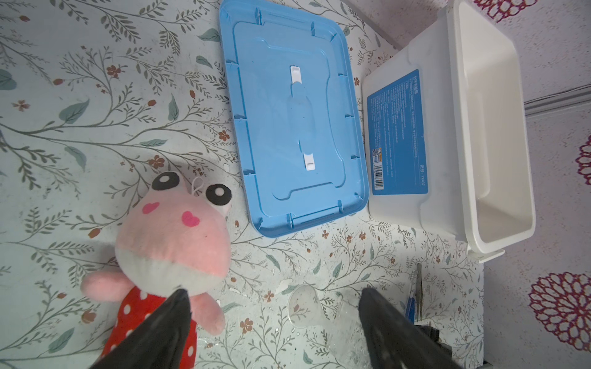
Q: If the hand keeps moving straight where it points, how far until the fingertips are level with the pink plush at (173, 239)?
A: Approx. 8.0 cm.
Q: Which side of the fingers is the pink plush at (173, 239) on, and how far over?
A: It's 8.9 cm to the left.
Q: what's the side-to-side gap from the fingers to the blue lid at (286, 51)
A: Roughly 1.9 cm to the right.
Q: The blue printed label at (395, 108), left of the hand or right of it?
A: Right for the blue printed label.
